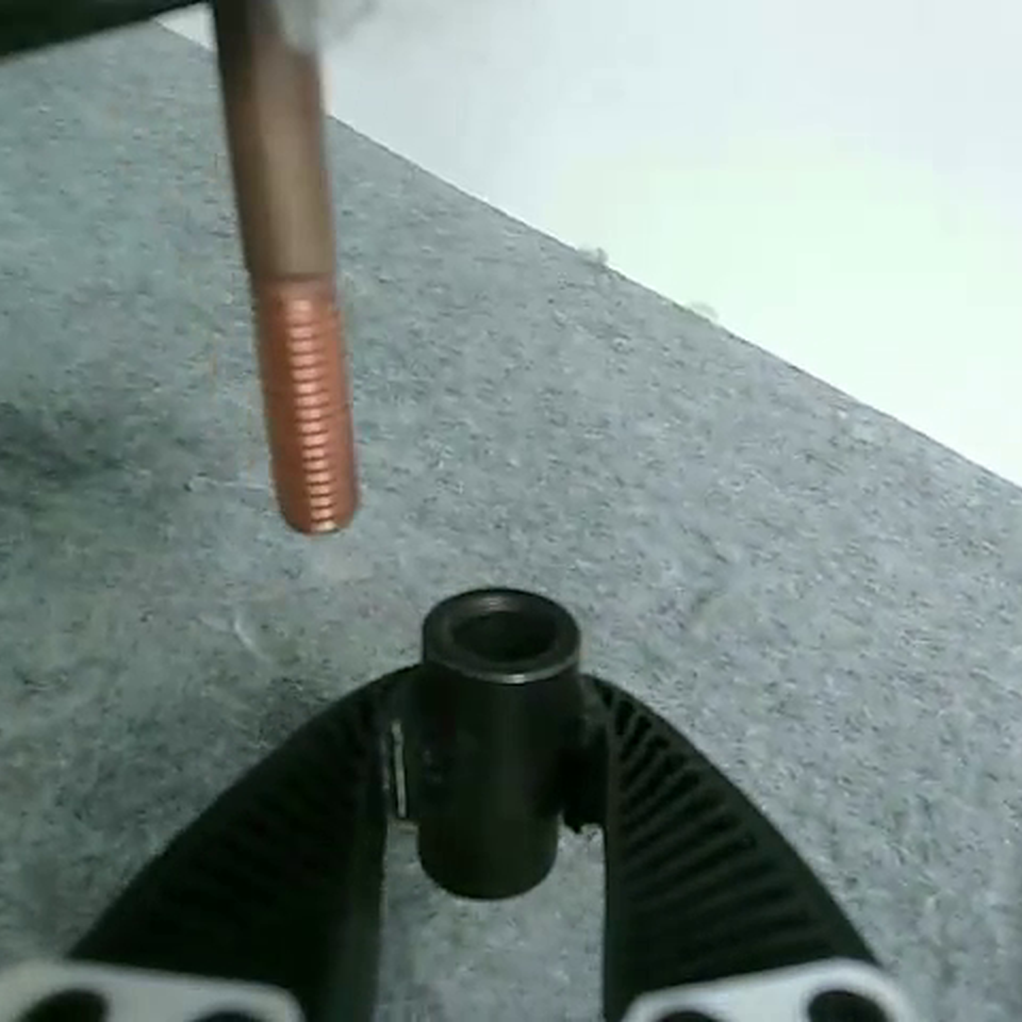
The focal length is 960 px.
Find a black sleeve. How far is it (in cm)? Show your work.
Pixel: (492, 735)
Edge pixels: (495, 588), (495, 897)
Size in the image = 897 − 588 = 309 px
Real size ≈ 3.9 cm
Distance from the camera = focal length × real size ÷ size in the image = 960 × 3.9 ÷ 309 = 12.1 cm
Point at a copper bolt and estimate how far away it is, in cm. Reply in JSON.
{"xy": [294, 320], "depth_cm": 9.8}
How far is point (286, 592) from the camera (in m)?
0.254
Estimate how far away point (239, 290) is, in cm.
36.1
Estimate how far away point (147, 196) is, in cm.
39.6
